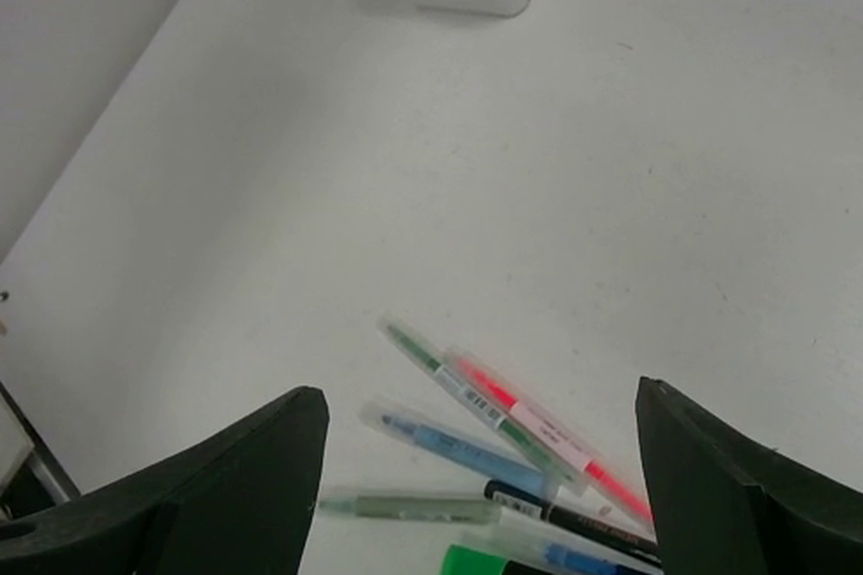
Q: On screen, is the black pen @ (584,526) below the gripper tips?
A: Yes
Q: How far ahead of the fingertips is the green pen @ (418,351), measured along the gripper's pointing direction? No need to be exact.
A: 15 centimeters
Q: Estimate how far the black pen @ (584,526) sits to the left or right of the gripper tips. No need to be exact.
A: Right by 4 centimeters
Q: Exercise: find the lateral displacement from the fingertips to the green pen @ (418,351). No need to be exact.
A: Left by 4 centimeters
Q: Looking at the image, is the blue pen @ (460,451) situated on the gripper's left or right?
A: Left
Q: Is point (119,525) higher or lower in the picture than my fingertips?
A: Lower
